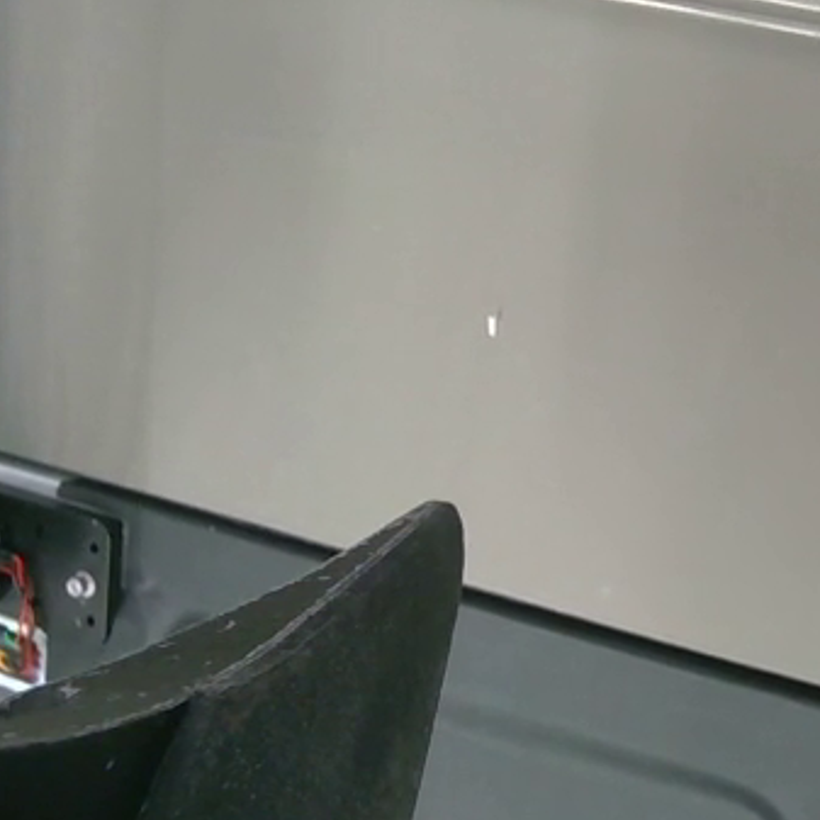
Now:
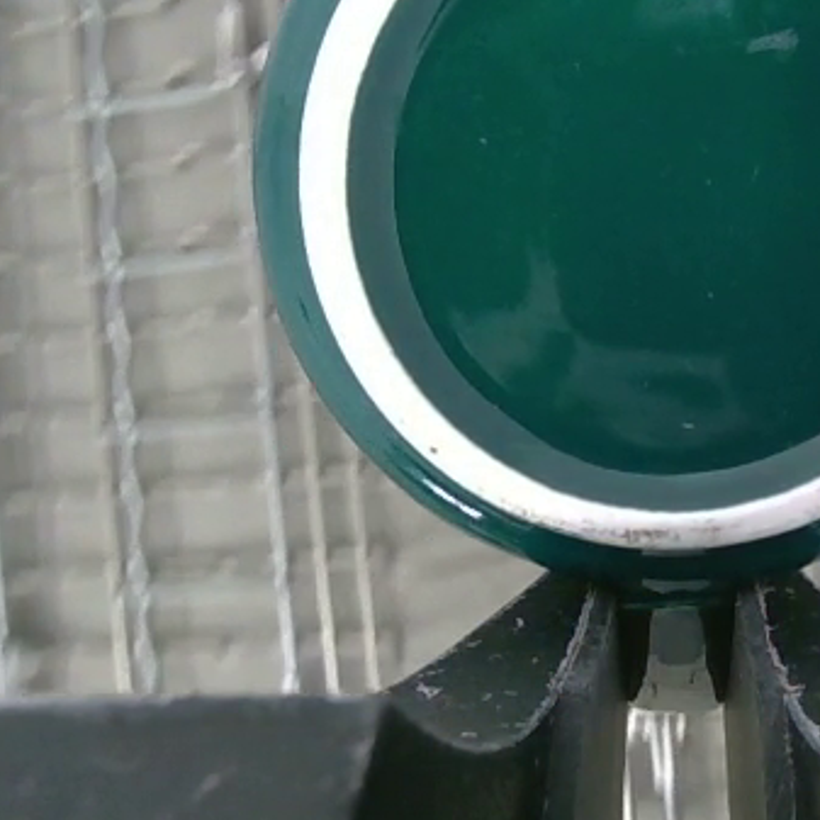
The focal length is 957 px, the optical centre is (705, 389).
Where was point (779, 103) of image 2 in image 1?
out of view
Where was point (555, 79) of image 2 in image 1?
out of view
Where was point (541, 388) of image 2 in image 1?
out of view
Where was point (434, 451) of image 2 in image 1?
out of view
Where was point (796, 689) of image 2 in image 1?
on the gripper
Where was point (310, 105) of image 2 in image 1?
out of view
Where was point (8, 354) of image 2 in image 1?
out of view
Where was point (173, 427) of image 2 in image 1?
out of view
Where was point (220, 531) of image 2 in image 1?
out of view
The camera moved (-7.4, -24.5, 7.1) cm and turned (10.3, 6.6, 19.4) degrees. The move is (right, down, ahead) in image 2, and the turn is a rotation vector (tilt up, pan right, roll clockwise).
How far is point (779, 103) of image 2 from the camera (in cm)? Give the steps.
Match in image 1: out of view, so can't triangulate
Estimated depth: about 8.8 cm
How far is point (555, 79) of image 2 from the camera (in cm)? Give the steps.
Match in image 1: out of view, so can't triangulate
Estimated depth: about 8.8 cm
